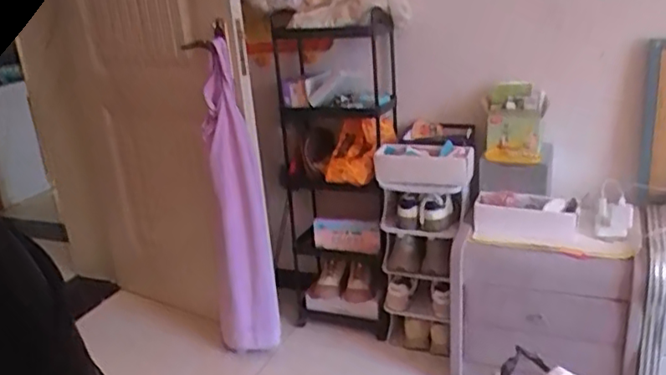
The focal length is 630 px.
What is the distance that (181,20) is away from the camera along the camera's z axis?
1758 millimetres

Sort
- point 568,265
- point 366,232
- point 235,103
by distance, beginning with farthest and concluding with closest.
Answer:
point 366,232
point 235,103
point 568,265

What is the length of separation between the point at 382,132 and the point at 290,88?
29.8 centimetres

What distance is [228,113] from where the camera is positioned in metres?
1.751

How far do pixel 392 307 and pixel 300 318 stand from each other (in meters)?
0.379

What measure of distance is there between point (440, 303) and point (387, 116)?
1.831ft

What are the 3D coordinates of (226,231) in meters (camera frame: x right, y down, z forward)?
(-0.312, 0.128, 1.834)

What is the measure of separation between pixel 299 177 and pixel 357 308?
46.0 centimetres

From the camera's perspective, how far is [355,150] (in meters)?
1.815

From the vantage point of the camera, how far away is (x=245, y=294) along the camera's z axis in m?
1.889

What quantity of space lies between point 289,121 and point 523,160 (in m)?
0.679

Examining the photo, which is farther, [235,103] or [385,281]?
[385,281]

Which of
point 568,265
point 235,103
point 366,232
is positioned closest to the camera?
point 568,265

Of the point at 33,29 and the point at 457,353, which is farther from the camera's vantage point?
the point at 33,29

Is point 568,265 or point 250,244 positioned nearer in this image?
point 568,265

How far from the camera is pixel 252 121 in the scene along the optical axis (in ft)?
5.891

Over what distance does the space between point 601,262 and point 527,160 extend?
13.39 inches

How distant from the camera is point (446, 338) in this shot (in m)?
1.828

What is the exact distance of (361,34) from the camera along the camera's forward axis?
1.718 m

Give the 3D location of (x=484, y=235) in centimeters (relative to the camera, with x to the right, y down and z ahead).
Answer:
(43.2, 13.7, 178.4)

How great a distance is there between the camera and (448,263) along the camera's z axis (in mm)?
1732

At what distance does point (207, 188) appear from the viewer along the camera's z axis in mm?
1859

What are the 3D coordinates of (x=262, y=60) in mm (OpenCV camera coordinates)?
(-210, -376, 1861)
